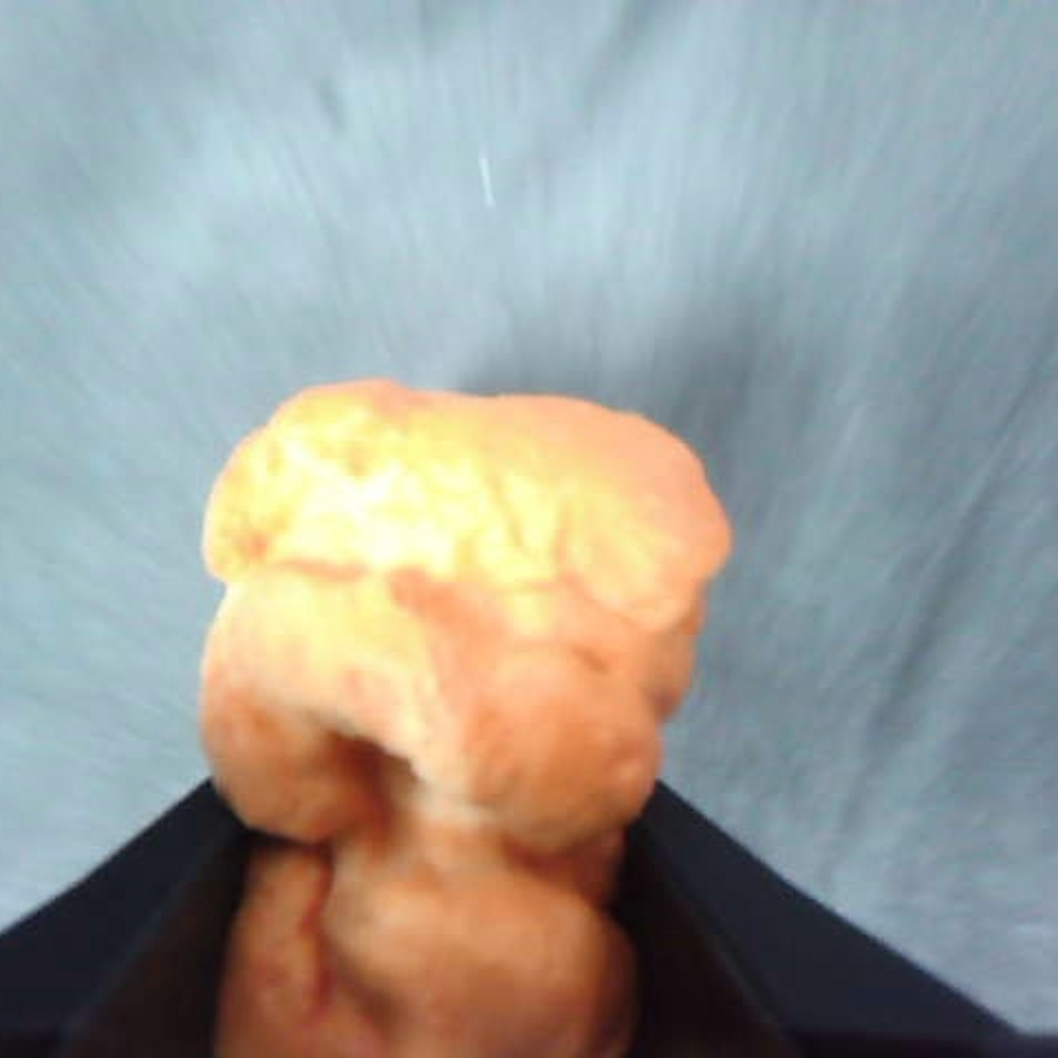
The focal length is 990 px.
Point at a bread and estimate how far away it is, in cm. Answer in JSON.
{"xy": [452, 642], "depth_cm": 8.2}
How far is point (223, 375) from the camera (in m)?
0.178
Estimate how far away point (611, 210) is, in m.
0.173
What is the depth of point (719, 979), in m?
0.076
